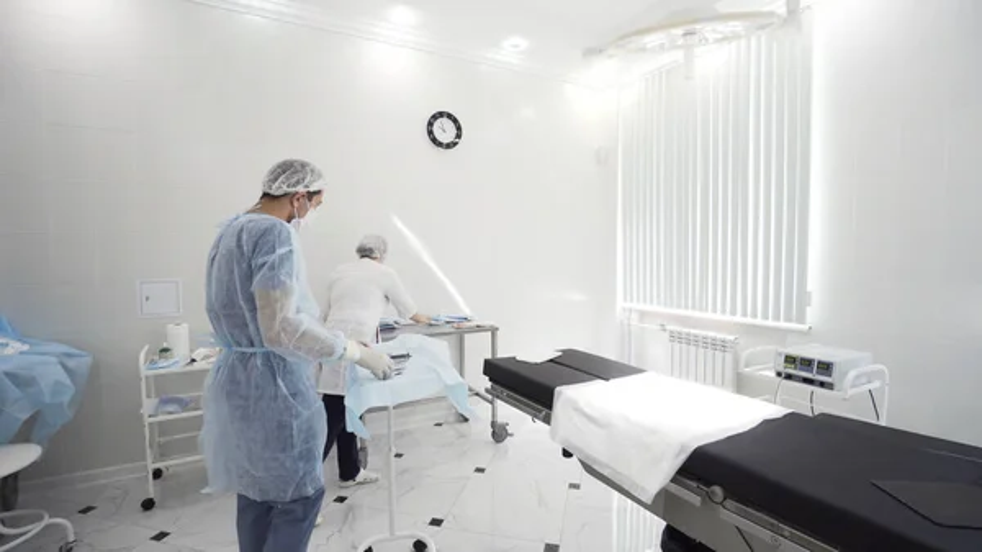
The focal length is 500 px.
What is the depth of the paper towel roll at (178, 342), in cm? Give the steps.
Opposite edges: (179, 322), (182, 362)
Physical span: about 22.2 cm
Span in pixels = sqrt((182 - 179)^2 + (362 - 322)^2) = 40 px
Distance from the camera = focal length * physical span / span in pixels = 500 * 22.2 / 40 = 277.5 cm
